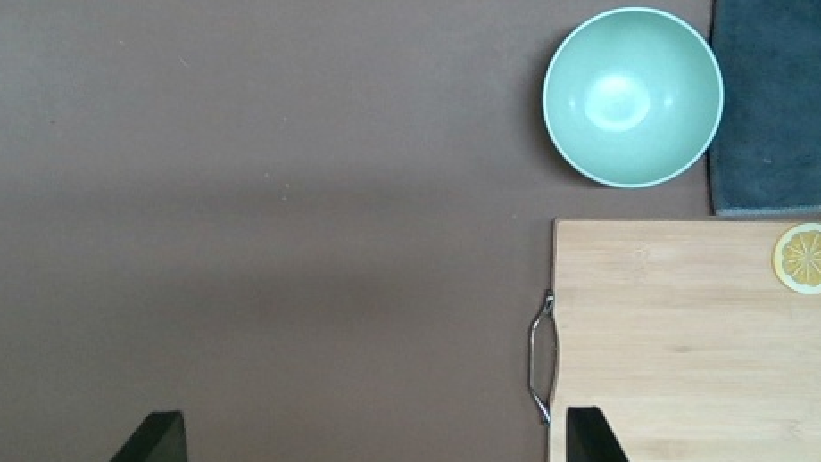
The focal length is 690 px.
Sideways move to line up with the green bowl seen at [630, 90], please. (Unit: cm) right by 18.0 centimeters
How far should I advance the hand so its fingertips are level with the green bowl? (Unit: cm) roughly 39.6 centimeters
The green bowl: how far above or below the gripper axis, as the wrist camera sees it? (Unit: cm) up by 8.0 centimeters
